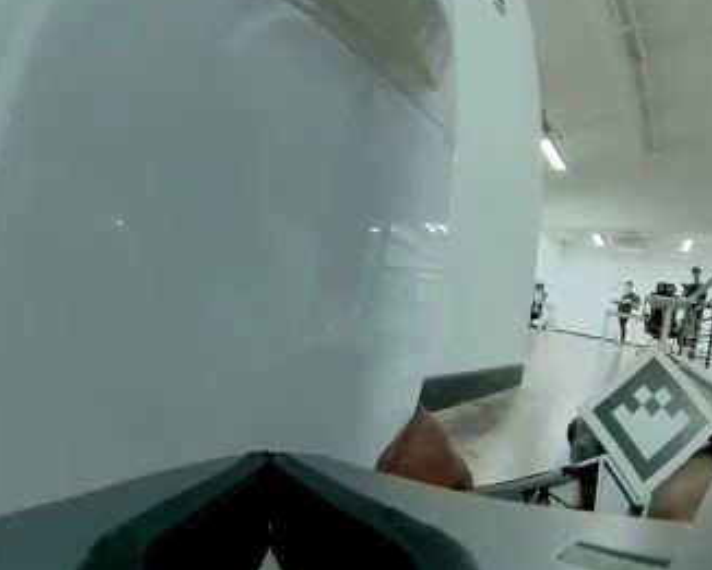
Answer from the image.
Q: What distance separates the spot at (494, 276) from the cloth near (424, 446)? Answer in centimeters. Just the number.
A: 88.9
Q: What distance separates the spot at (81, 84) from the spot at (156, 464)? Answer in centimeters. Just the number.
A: 13.3
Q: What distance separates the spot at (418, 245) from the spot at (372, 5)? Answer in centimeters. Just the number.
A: 14.3
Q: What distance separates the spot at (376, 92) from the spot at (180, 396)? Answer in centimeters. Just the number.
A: 18.0
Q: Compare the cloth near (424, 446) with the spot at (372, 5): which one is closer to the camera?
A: spot at (372, 5)
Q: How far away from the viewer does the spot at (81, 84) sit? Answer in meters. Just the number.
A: 0.067
